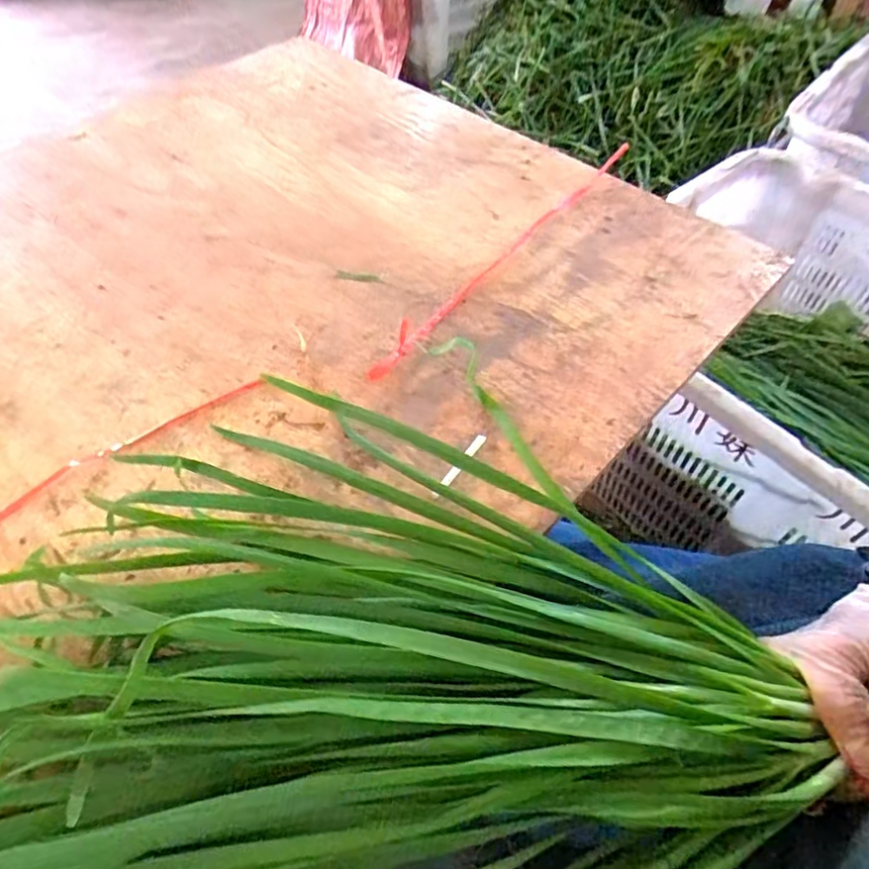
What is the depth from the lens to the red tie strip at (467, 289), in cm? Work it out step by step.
Edges: (366, 376), (628, 144)
Real size across the view: about 27.5 cm
Size in pixels = sqrt((628 - 366)^2 + (376 - 144)^2) = 350 px
Focal length: about 590 px
Depth = focal length * real size / size in pixels = 590 * 27.5 / 350 = 46.4 cm
